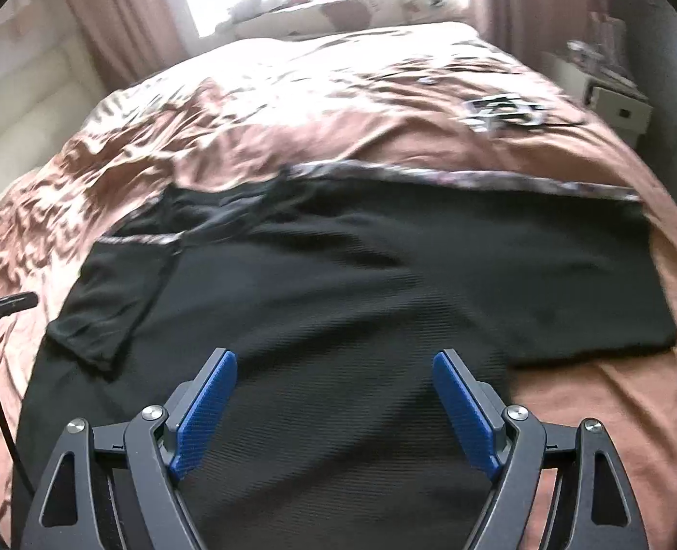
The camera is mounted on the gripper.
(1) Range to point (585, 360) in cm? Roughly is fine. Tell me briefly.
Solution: Maybe 16 centimeters.
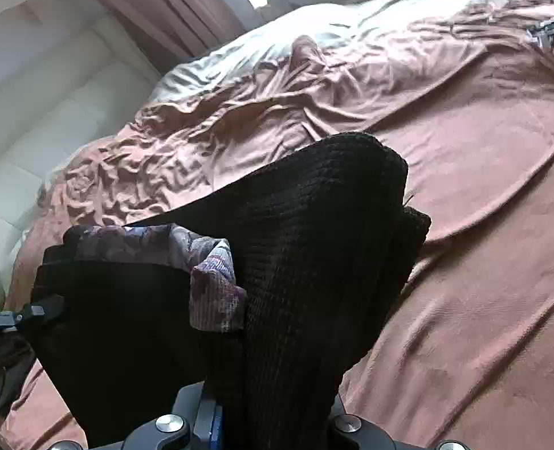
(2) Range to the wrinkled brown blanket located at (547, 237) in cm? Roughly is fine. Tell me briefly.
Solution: Maybe 21 centimeters.
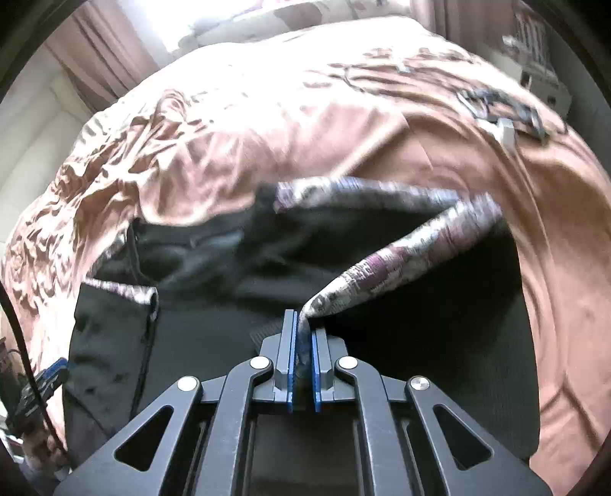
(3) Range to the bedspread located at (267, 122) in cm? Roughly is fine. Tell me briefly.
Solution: Maybe 25 centimeters.
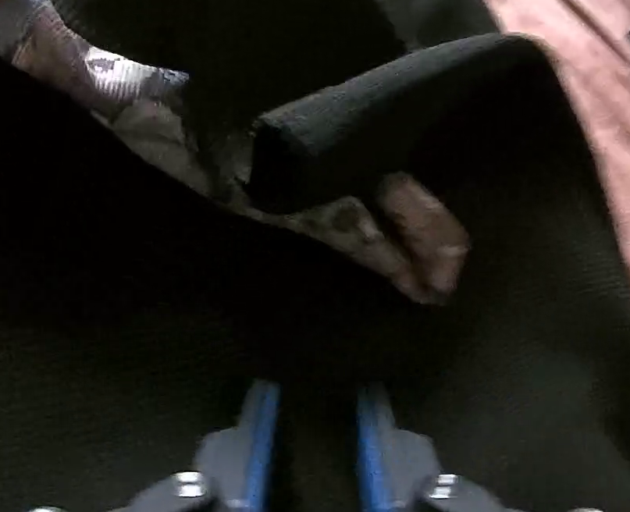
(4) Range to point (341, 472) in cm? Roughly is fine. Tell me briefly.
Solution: Maybe 11 centimeters.
